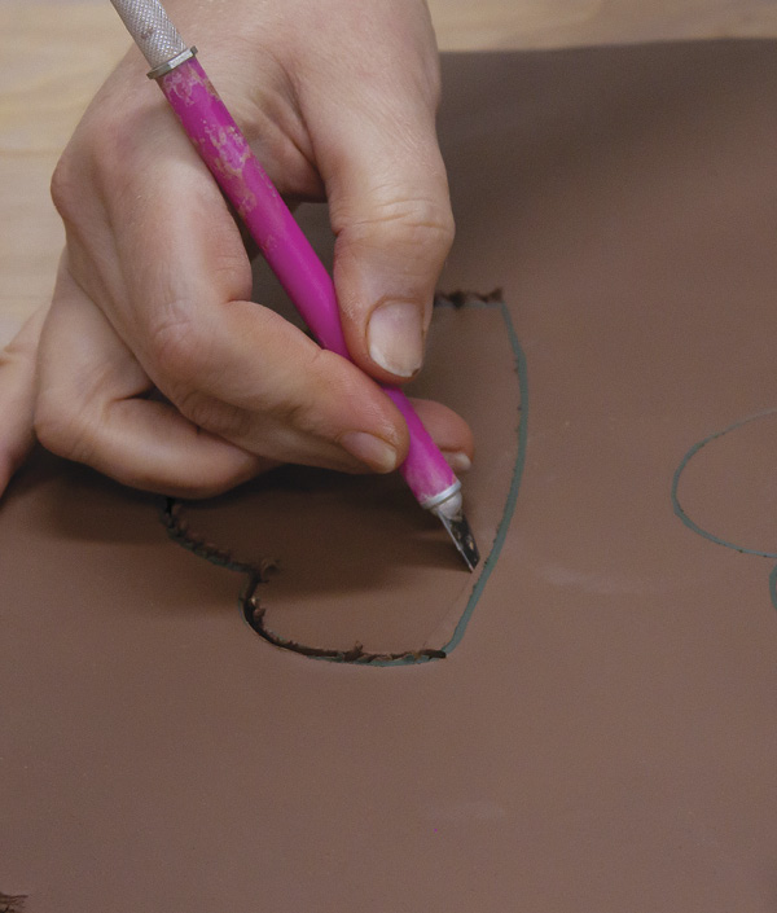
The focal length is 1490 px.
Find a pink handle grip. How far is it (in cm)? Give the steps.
Location: (285, 247)
Opposite edges: (176, 69), (440, 492)
Span in the image = sqrt((440 - 176)^2 + (492 - 69)^2) = 499 px
Real span ≈ 8.6 cm
Depth = focal length * real span / span in the image = 1490 * 8.6 / 499 = 25.7 cm
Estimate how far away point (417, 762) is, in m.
0.233
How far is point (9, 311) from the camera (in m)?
0.354
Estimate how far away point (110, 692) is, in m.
0.248
